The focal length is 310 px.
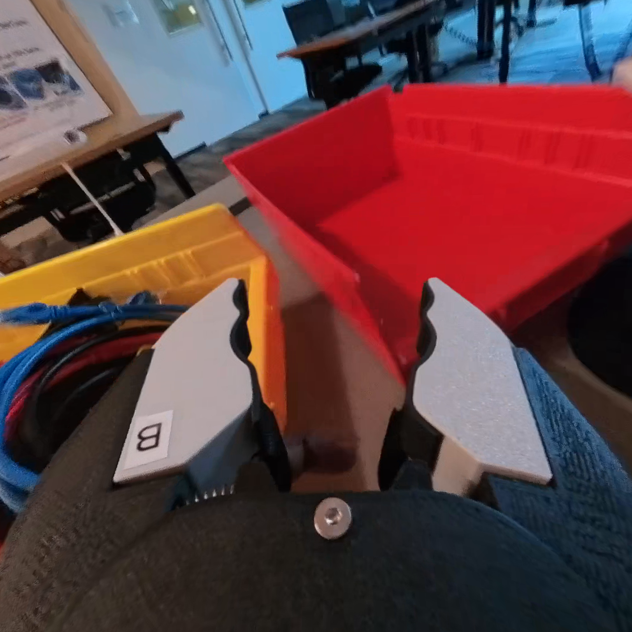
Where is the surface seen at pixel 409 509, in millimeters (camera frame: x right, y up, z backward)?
(15, -31, -51)

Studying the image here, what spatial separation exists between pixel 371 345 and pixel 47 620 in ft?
0.64

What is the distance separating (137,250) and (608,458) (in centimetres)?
28.2

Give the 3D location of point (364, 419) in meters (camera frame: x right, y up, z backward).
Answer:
(0.031, -0.063, -0.193)

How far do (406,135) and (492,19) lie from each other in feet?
13.86

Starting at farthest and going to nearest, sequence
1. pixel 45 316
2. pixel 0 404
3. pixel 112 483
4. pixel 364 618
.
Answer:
pixel 45 316 > pixel 0 404 > pixel 112 483 > pixel 364 618

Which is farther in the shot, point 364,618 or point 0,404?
point 0,404

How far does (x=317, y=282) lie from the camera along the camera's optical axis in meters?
0.28

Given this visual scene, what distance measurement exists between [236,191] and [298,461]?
1.640 feet

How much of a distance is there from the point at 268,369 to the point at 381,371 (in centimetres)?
8.2

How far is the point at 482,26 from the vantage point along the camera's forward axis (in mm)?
2997

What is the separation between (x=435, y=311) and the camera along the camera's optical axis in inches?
3.95

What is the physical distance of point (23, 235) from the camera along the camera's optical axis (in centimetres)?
356.2

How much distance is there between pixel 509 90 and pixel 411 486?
29.6cm

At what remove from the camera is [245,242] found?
0.804 ft

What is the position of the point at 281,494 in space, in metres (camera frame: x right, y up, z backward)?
(-0.005, -0.030, -0.055)

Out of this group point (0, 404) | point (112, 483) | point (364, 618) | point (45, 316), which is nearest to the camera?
point (364, 618)

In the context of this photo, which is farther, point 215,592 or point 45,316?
point 45,316

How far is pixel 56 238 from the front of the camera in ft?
10.87

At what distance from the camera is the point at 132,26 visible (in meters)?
3.42

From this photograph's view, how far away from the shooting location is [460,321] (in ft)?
0.31

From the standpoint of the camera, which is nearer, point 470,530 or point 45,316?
point 470,530

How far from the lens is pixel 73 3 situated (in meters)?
3.13
